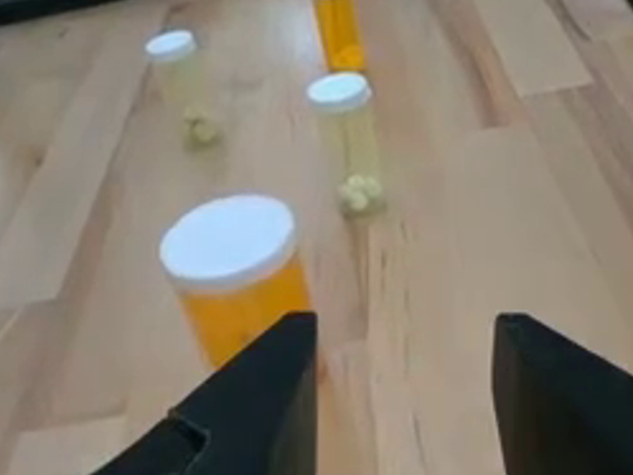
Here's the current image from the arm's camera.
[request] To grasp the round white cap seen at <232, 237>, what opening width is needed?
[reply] Approximately 4.3 cm.
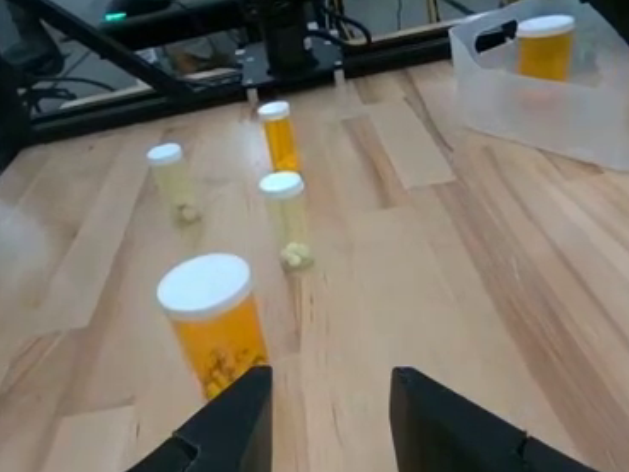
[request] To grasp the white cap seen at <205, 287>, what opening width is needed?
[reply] Approximately 4.3 cm.
